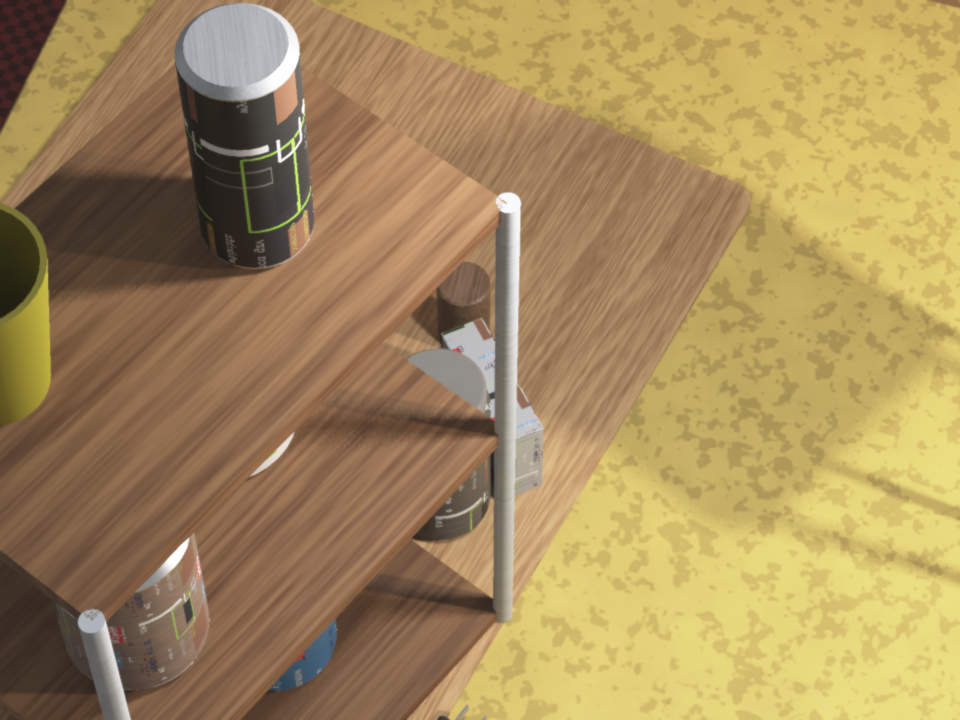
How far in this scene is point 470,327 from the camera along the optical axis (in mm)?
1672

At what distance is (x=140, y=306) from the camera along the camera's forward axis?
1.257m

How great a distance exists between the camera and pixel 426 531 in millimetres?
1659

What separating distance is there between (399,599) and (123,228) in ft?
1.403

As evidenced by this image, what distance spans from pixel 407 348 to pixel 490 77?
0.741 feet

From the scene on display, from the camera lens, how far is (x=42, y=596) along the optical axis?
1.408 metres

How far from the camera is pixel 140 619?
4.310 feet

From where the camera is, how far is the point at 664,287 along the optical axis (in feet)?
5.810

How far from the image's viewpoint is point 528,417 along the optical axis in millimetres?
1638

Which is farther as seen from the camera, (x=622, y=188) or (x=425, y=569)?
(x=622, y=188)

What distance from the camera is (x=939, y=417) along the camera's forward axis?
5.644 ft

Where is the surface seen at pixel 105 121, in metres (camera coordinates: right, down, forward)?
(-0.251, -0.160, 1.843)

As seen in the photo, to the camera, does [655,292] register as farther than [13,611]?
Yes

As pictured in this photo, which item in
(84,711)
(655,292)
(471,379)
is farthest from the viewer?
(655,292)

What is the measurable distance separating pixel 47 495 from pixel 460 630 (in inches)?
18.47

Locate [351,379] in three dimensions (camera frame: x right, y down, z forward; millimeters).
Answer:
(-69, 10, 1478)

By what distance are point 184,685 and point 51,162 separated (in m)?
0.549
